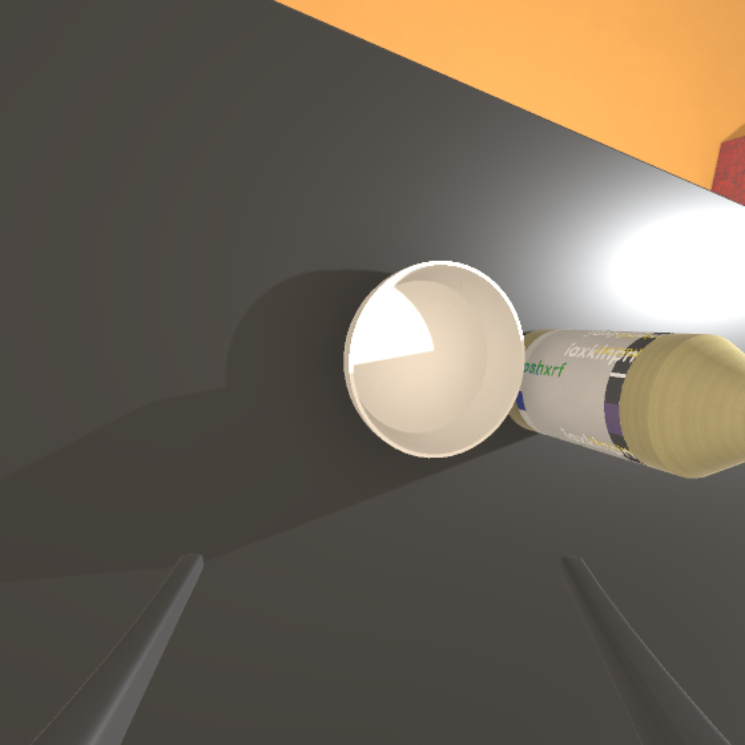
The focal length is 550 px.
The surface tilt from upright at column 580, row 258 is 90°.
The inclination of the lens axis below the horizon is 68°.
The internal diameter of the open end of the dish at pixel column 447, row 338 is 10.0 centimeters.
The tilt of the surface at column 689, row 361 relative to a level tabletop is 58°.
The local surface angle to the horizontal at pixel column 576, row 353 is 90°.
